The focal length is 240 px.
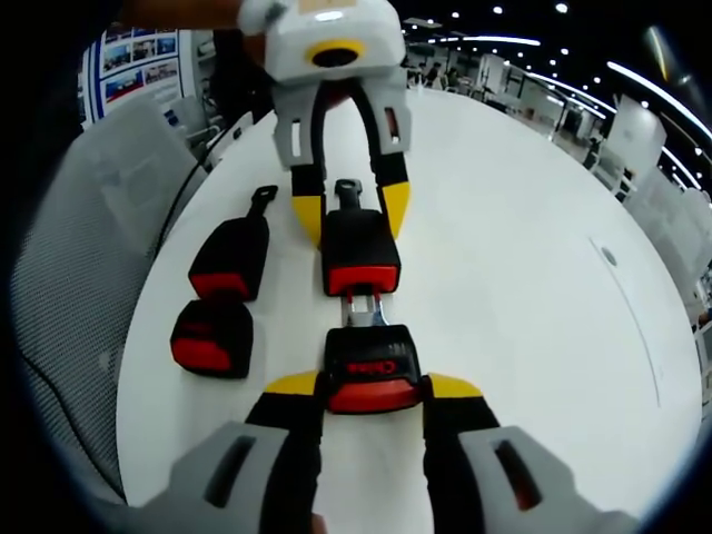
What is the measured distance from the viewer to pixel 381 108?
131mm

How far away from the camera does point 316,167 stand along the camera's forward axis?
14.7 centimetres

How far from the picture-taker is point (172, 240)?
19.3 centimetres

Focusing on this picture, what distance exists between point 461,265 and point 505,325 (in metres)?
0.06

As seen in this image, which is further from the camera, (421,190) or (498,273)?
(421,190)

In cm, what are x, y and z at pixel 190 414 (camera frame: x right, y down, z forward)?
(-11.1, 9.2, 10.0)

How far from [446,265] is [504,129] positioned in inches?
30.56

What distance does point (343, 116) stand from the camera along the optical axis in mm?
468

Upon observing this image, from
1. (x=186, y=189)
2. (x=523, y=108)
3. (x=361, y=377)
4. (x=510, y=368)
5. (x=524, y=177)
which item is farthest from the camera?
(x=523, y=108)

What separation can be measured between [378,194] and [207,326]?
0.14 metres

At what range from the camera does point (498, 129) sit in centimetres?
58.1

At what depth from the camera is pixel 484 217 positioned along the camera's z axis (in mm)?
237

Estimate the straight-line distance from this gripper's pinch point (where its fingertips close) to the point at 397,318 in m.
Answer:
0.05

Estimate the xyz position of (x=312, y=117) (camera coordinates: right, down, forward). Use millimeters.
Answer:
(-34, -104, 131)

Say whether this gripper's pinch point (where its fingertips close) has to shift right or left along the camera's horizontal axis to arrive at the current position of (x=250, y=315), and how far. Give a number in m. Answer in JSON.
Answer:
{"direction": "left", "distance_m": 0.076}

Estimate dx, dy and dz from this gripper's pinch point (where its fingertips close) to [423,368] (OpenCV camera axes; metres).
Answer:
(0.033, -0.002, 0.009)

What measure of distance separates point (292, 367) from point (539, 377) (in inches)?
6.92

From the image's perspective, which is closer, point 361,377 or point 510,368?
point 361,377

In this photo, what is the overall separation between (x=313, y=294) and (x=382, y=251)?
5.7cm

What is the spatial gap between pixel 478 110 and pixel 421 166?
0.89 m

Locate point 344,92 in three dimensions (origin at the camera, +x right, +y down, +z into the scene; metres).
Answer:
(-0.014, -0.136, 0.140)

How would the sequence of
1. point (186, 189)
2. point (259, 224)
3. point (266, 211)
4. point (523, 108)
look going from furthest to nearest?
1. point (523, 108)
2. point (186, 189)
3. point (266, 211)
4. point (259, 224)

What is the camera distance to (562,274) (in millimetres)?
192

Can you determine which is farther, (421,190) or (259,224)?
(421,190)

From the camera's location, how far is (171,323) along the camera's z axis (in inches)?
5.43

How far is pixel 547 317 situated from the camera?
0.16 metres

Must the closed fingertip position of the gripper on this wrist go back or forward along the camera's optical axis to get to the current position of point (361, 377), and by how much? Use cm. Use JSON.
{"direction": "back", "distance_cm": 2.1}
